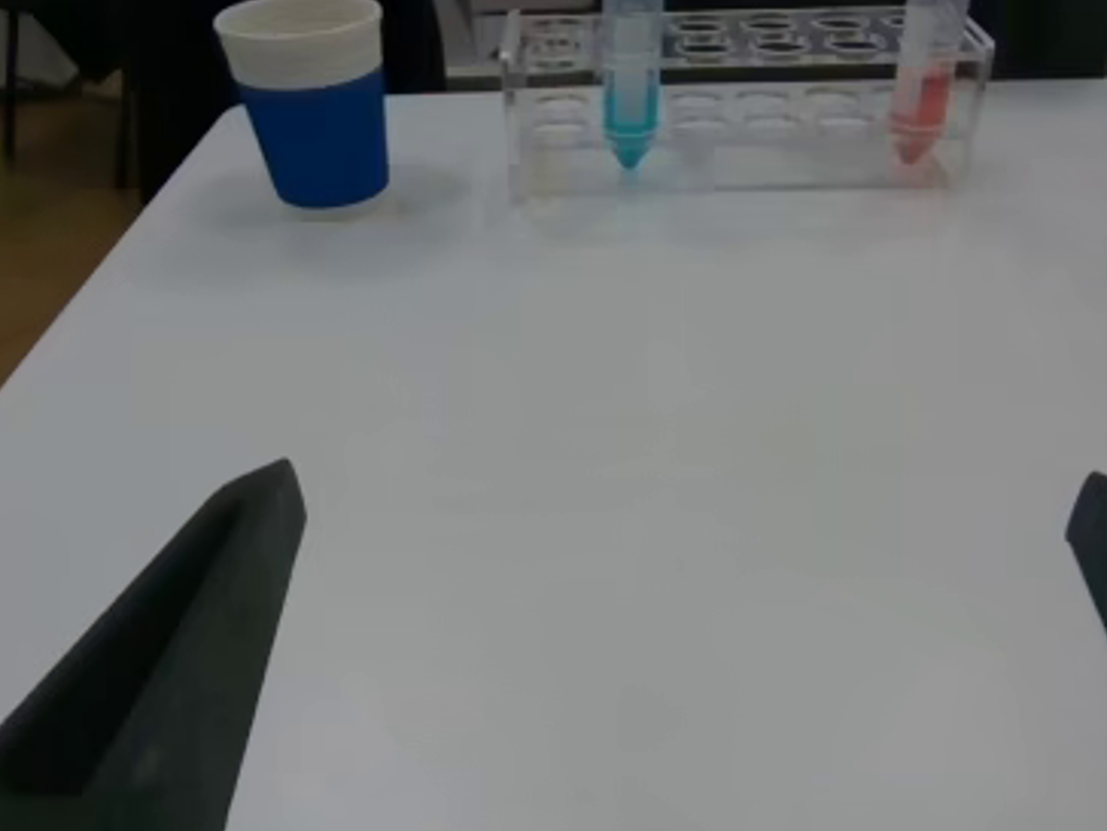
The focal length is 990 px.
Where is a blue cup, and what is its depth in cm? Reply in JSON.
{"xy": [296, 38], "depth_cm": 42.9}
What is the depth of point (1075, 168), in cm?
52.6
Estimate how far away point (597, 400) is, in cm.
38.0
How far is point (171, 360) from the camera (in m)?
0.41
